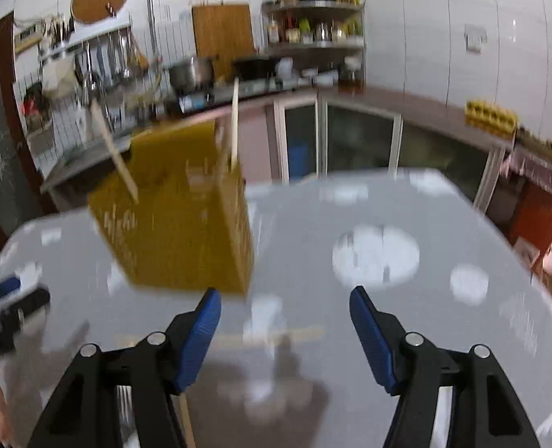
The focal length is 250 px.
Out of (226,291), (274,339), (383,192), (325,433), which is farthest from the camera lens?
(383,192)

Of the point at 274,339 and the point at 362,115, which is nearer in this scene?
the point at 274,339

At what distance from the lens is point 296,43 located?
1419mm

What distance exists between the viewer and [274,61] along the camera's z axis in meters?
1.23

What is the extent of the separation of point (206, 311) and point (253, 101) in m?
1.23

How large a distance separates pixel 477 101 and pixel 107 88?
78.20 inches

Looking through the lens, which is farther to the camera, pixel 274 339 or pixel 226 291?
pixel 226 291

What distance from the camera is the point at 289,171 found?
1529 millimetres

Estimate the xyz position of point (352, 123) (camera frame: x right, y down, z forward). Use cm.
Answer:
(42.8, -56.9, 127.6)

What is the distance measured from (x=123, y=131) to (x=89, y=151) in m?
0.24

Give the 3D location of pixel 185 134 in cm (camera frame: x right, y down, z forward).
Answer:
(-9.2, -9.1, 23.1)

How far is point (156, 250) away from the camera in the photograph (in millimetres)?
226

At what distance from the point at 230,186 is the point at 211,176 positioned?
6.2 centimetres

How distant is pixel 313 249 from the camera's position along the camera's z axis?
0.993 feet

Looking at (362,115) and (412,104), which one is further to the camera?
(362,115)

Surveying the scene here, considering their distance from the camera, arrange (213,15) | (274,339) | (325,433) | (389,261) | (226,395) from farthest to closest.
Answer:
(213,15), (389,261), (274,339), (226,395), (325,433)

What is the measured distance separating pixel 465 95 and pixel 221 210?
1663 millimetres

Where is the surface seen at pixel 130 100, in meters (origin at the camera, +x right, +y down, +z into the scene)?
(-0.863, -0.728, 1.156)

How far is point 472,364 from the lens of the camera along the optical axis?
54 millimetres

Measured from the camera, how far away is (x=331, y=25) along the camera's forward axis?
1360 millimetres

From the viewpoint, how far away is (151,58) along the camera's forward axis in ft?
3.66

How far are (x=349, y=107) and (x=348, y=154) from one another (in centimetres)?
30.2

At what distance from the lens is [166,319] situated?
0.782 ft
